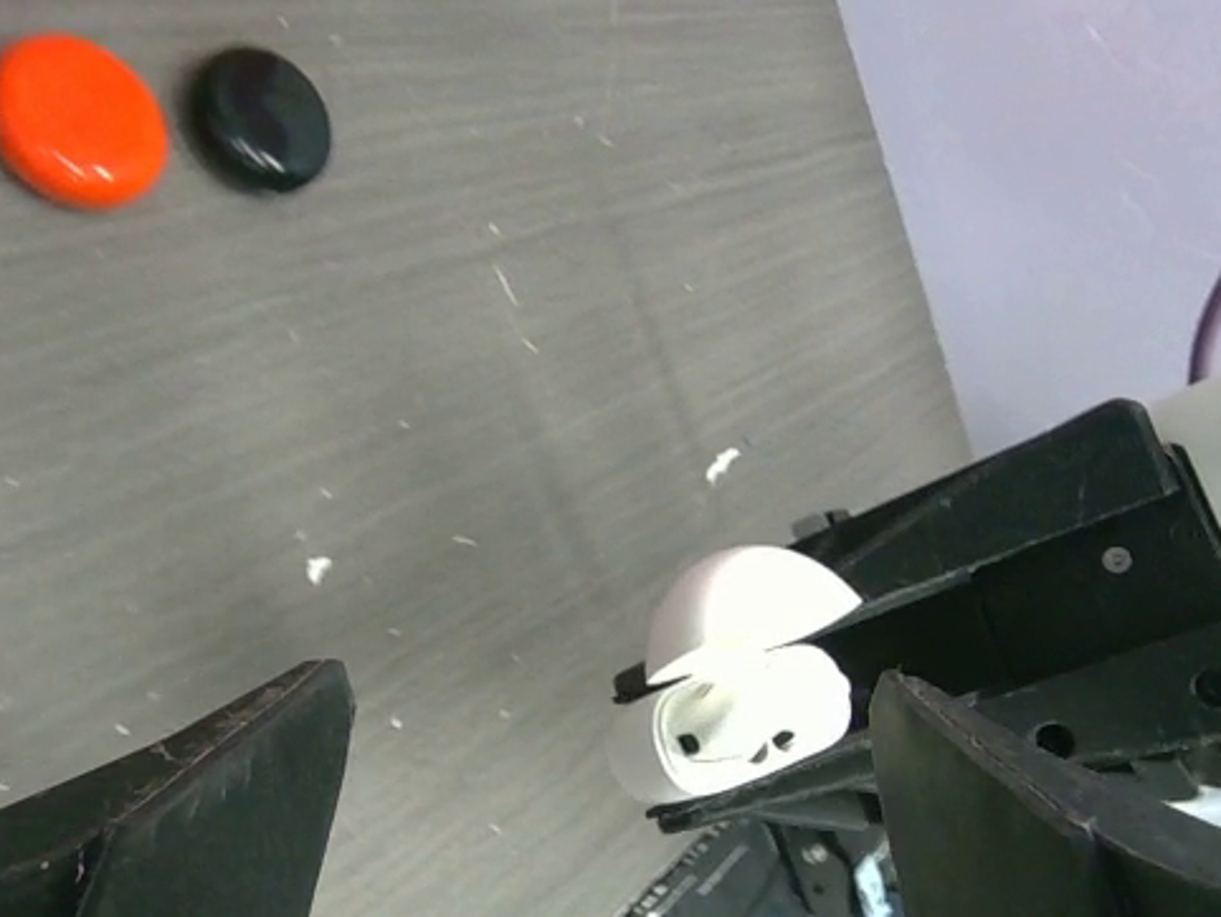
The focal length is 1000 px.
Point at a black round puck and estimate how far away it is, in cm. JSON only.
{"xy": [262, 130], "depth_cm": 33.0}
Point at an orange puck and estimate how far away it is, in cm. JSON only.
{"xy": [72, 117], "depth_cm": 28.7}
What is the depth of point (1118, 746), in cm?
19.8
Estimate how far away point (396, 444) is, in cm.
37.5
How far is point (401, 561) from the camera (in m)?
0.37
